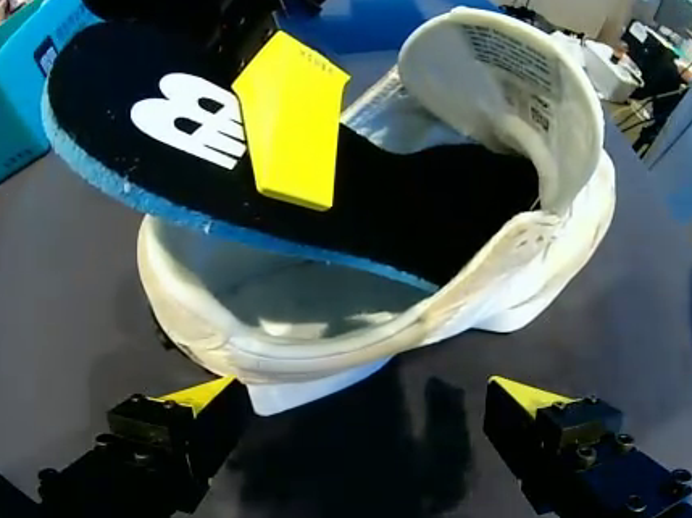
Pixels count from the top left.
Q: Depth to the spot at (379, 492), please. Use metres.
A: Around 0.154 metres
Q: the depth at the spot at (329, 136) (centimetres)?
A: Around 7.7 centimetres
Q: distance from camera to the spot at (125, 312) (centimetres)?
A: Around 19.4 centimetres
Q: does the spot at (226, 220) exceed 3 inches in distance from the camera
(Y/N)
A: N
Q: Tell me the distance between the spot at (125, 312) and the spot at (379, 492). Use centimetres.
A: Around 19.3 centimetres
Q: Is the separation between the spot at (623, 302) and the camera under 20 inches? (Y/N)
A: Y
